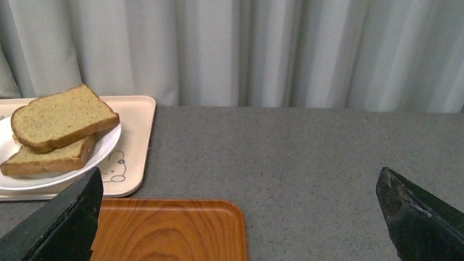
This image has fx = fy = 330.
offset from gripper axis to the orange tray seen at (157, 247)	6.5 centimetres left, 28.1 centimetres down
end effector to the orange tray seen at (157, 247) axial	17.9 centimetres
